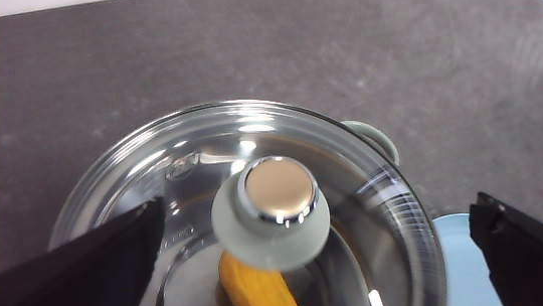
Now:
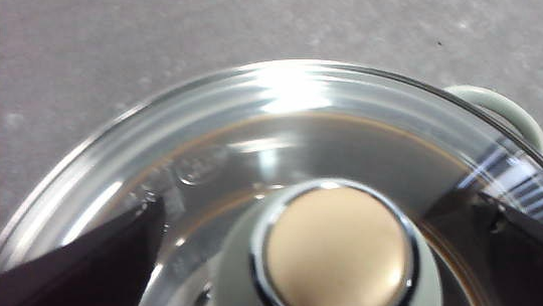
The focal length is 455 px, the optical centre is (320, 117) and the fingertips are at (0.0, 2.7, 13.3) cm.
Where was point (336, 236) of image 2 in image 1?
[278, 180]
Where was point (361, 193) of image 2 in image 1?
[291, 163]
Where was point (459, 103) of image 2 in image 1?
[350, 131]
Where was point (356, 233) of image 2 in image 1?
[288, 180]
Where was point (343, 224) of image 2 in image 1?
[282, 176]
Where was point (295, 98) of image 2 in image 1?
[247, 124]
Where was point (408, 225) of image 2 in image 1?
[313, 181]
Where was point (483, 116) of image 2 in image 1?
[363, 140]
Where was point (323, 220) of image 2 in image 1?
[273, 173]
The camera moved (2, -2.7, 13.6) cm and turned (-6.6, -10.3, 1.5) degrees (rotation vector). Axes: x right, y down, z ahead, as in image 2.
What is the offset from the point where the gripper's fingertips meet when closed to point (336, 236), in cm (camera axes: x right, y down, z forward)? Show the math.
Match in image 1: (278, 180)
Lens distortion: small
Corrected for the turn = (278, 180) rotated by (6.6, 10.3, -1.5) degrees = (361, 127)
Shift in y = 127 - 236 = -109 px
Pixels from centre = 127 - 117 = 10 px
Depth = (focal length * move down - pixels from centre * move ahead) / shift = (455 * (-2.7) - 10 * 13.6) / (-109) = (-1228.5 - 136) / (-109) = -1364.5 / (-109) = 12.5 cm
Right of the camera = (x - centre x) * depth / focal length = (336 - 320) * 12.5 / 455 = 0.4 cm
Down from the camera = (y - centre y) * depth / focal length = (236 - 117) * 12.5 / 455 = 3.3 cm
From the fingertips = (right, down, depth) - fingertips = (0.4, 3.3, 12.5) - (0.0, 2.7, 13.3) = (0.4, 0.6, -0.8) cm
Would the fingertips close on that exact spot? yes
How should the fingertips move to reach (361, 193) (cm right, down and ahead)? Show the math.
Match in image 1: (291, 163)
Lens distortion: small
Corrected for the turn = (291, 163) rotated by (6.6, 10.3, -1.5) degrees = (374, 110)
Shift in y = 110 - 193 = -83 px
Pixels from centre = 110 - 117 = -7 px
Depth = (focal length * move down - pixels from centre * move ahead) / shift = (455 * (-2.7) - (-7) * 13.6) / (-83) = (-1228.5 - (-95.2)) / (-83) = -1133.3 / (-83) = 13.7 cm
Right of the camera = (x - centre x) * depth / focal length = (361 - 320) * 13.7 / 455 = 1.2 cm
Down from the camera = (y - centre y) * depth / focal length = (193 - 117) * 13.7 / 455 = 2.3 cm
From the fingertips = (right, down, depth) - fingertips = (1.2, 2.3, 13.7) - (0.0, 2.7, 13.3) = (1.2, -0.4, 0.4) cm
Would the fingertips close on that exact spot? yes
